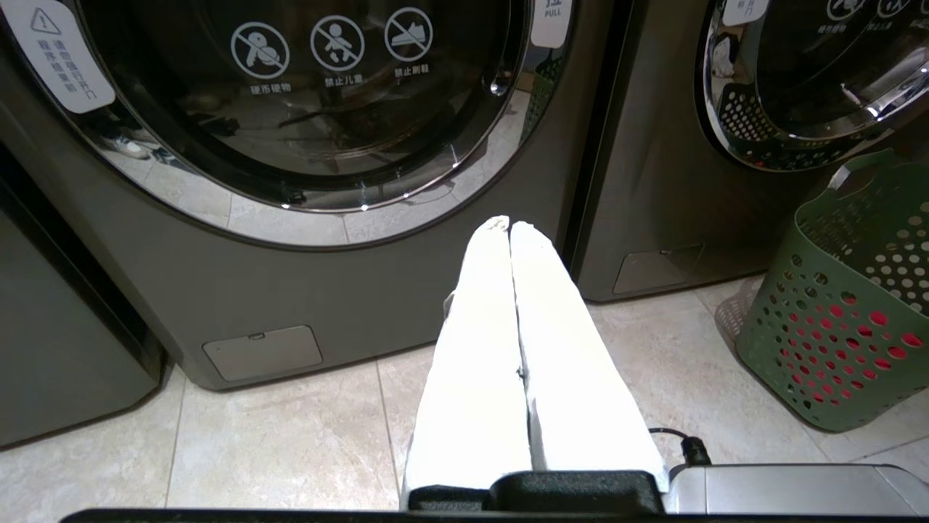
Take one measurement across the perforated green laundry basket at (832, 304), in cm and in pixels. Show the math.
Real span ≈ 39.9 cm
Edge pixels: (832, 179), (832, 430)
Apparent span = 430 − 179 = 251 px
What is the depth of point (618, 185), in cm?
75.2
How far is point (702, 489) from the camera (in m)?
0.478
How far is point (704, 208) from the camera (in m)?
0.815
